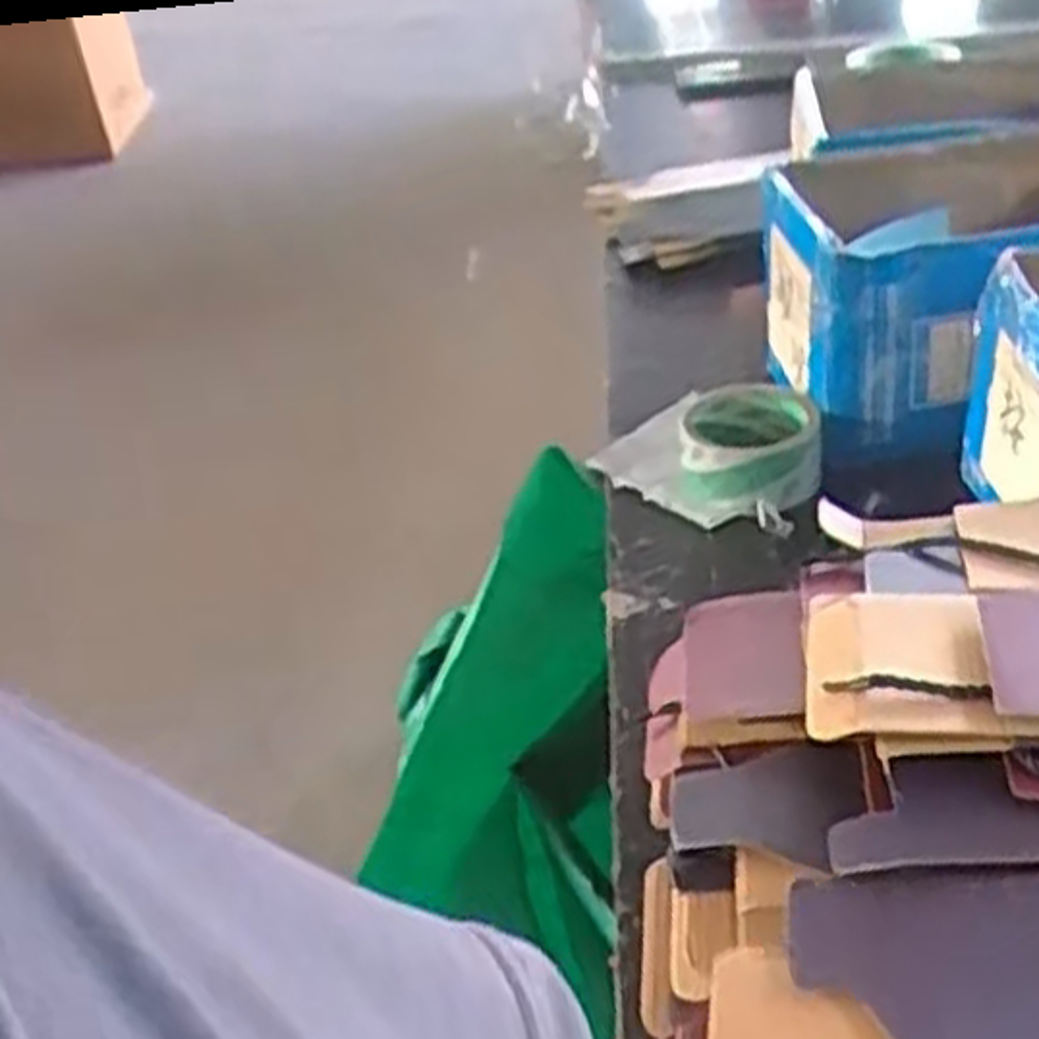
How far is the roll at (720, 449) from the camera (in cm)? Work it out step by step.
Edge pixels: (588, 461), (820, 480)
Real size ~ 14.2 cm
Size in pixels = sqrt((820 - 588)**2 + (480 - 461)**2) = 233 px
Focal length ~ 1410 px
Depth = focal length * real size / size in pixels = 1410 * 14.2 / 233 = 85.9 cm
